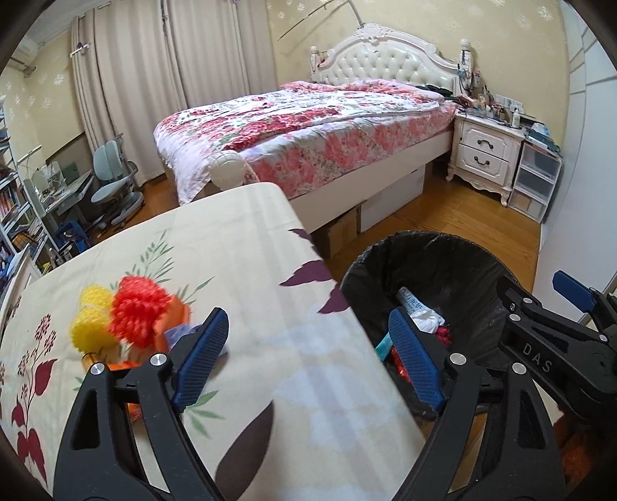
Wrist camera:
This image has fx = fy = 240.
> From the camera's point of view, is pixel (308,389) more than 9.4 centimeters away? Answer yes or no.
yes
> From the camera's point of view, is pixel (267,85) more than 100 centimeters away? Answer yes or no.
yes
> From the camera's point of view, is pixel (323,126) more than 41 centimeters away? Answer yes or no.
yes
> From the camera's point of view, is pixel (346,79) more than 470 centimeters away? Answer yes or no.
no
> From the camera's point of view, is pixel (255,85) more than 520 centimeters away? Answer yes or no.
no
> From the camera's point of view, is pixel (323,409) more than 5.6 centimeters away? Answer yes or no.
yes
